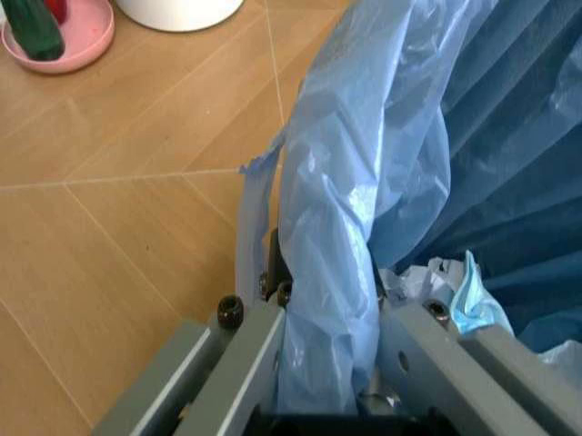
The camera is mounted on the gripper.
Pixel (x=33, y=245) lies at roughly 43.4 centimeters from the camera.
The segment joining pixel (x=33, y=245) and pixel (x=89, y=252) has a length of 8.1 centimeters.
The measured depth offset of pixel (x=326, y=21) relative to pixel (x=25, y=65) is 18.0 centimeters.
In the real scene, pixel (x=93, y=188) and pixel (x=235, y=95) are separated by 29.5 centimeters, point to point.
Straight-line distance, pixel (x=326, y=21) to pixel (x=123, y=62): 48.4 centimeters.
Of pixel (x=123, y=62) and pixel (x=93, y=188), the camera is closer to pixel (x=93, y=188).
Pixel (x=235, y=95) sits 61.2 centimeters from the camera.
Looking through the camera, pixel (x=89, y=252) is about 44.0 centimeters away.
